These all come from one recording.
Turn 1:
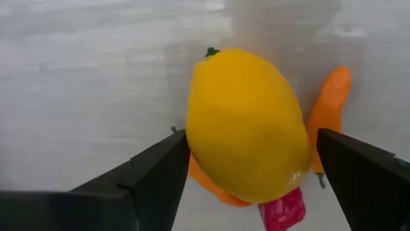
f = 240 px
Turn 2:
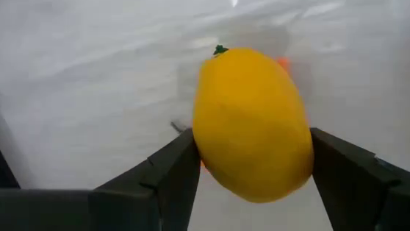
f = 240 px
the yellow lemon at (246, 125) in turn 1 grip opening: 4.9cm
